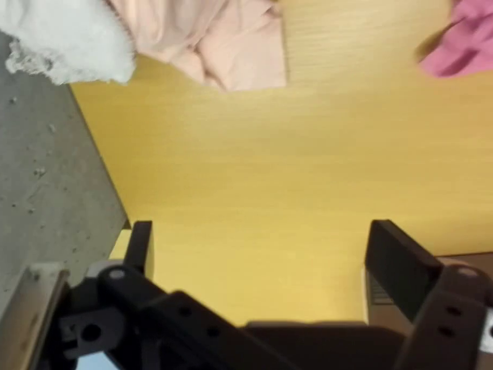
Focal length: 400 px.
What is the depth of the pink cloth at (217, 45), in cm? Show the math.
Physical span ~ 17.0 cm
Opposite edges: (136, 45), (283, 45)
Span in the image = 283 - 136 = 147 px
Distance from the camera = focal length * physical span / span in the image = 400 * 17.0 / 147 = 46.3 cm
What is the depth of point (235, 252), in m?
0.774
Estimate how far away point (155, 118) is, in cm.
58.9
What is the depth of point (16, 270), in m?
0.496
